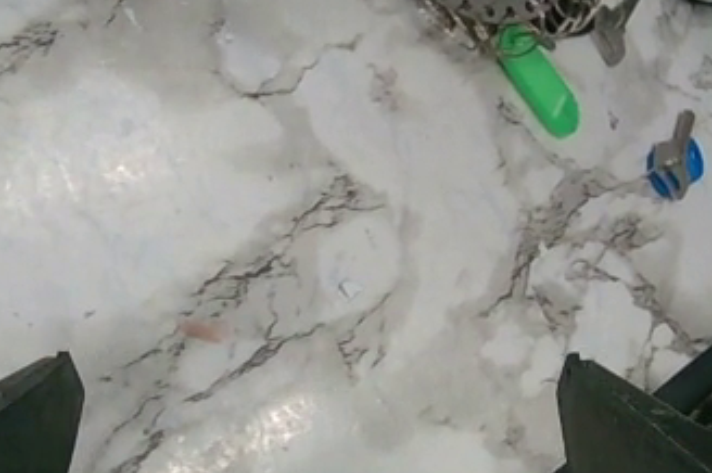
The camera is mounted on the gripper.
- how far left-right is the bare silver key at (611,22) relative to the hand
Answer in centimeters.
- I need to move sideways to line up with the bare silver key at (611,22), and the move is 11.9 centimetres to the right.
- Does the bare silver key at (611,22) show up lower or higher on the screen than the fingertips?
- The bare silver key at (611,22) is higher in the photo.
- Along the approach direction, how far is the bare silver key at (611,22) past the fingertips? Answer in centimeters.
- Projected onto the approach axis, the distance from the fingertips to the bare silver key at (611,22) comes to 23.9 centimetres.
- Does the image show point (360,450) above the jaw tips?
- No.
